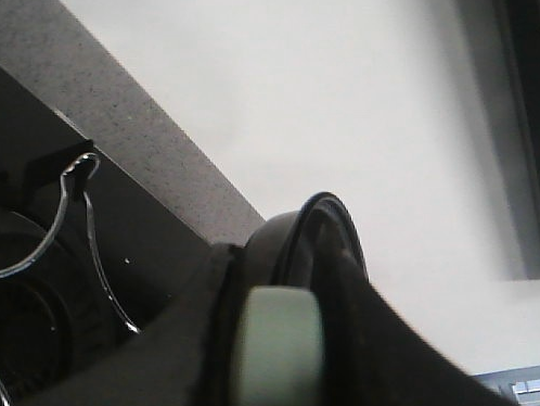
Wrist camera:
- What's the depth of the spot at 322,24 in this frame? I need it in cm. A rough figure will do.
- 42 cm
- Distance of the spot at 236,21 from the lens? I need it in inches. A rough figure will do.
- 17 in
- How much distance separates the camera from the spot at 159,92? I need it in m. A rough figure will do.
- 0.50 m
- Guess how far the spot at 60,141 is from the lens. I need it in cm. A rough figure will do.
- 37 cm
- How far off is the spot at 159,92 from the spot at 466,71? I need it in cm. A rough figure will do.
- 28 cm
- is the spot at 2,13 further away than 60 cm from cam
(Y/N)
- N
